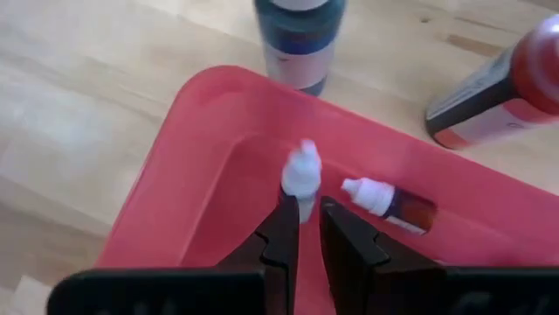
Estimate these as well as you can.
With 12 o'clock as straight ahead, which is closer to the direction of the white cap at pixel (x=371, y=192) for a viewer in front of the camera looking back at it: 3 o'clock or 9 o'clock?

9 o'clock

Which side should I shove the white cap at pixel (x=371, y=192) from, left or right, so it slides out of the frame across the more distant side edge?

right

